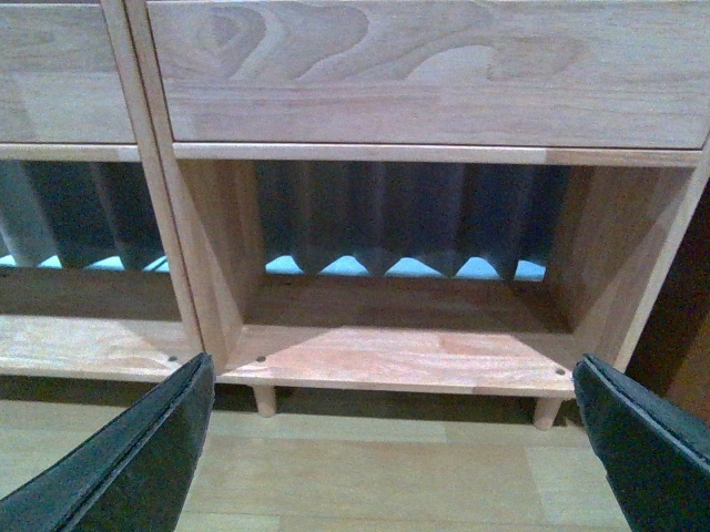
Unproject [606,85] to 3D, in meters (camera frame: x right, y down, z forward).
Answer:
(0.233, -0.172, 0.405)

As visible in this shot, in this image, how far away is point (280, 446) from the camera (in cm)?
69.6

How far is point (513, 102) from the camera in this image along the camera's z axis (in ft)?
1.37

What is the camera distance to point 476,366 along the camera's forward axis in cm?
69.1

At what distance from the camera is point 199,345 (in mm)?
643

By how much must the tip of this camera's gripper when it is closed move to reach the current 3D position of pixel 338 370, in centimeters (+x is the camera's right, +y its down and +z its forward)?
(-3.3, 13.3, 59.2)

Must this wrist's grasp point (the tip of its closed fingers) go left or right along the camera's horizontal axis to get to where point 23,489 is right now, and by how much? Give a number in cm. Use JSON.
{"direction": "left", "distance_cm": 5.5}

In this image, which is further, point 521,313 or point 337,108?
point 521,313

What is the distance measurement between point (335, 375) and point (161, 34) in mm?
495

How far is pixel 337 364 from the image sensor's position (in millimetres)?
700

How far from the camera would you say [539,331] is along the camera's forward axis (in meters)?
0.74

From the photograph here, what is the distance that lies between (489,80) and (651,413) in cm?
39.3

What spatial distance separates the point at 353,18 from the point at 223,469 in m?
0.62

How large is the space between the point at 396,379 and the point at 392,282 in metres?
0.24

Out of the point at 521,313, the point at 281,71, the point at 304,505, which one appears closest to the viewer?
the point at 281,71

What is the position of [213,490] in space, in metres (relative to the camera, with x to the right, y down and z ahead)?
(-0.207, 0.321, 0.641)

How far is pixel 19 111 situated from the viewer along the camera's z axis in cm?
44.8

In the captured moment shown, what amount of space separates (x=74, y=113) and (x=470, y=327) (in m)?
0.63

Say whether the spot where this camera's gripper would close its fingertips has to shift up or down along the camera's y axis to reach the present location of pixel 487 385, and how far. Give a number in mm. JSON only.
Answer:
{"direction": "down", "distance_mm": 149}

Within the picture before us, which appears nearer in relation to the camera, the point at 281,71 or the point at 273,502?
the point at 281,71

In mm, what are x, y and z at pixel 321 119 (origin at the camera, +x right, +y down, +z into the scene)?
(-33, -150, 434)

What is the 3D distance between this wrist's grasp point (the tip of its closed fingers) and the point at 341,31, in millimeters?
371

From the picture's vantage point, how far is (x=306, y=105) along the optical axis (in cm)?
42.8

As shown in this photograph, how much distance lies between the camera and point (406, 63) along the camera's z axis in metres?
0.40

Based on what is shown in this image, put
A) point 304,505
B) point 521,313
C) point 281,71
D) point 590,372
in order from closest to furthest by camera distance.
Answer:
point 590,372, point 281,71, point 304,505, point 521,313

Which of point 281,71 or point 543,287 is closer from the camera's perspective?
point 281,71

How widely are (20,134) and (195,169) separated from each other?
0.18m
